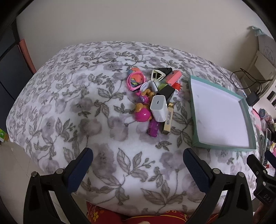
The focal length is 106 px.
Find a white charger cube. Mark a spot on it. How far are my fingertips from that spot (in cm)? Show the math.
Where the fingertips would meet: at (137, 146), depth: about 13.1 cm
White charger cube: at (158, 108), depth: about 20.3 cm
Forward = object depth - fingertip depth = 20.3 - 13.1 = 7.2 cm
Right of the fingertips: about 4.1 cm
Down from the fingertips: about -5.5 cm
Total distance = sqrt(forward^2 + right^2 + down^2) = sqrt(7.2^2 + 4.1^2 + (-5.5)^2) = 9.9 cm
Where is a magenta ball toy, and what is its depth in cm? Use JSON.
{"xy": [143, 115], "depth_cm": 22.4}
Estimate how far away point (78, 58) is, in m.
0.413
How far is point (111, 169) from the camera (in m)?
0.195
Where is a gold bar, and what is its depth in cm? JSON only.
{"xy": [167, 120], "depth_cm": 23.1}
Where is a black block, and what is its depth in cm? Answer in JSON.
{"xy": [165, 92], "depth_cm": 24.8}
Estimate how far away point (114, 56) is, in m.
0.402
